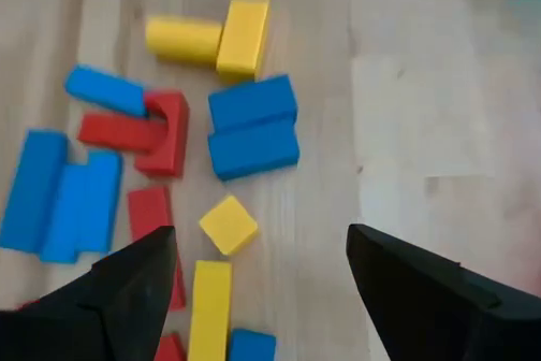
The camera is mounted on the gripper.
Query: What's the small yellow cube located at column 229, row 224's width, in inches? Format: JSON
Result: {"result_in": 1.2}
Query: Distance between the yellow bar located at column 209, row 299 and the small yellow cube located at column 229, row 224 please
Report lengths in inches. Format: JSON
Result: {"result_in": 2.1}
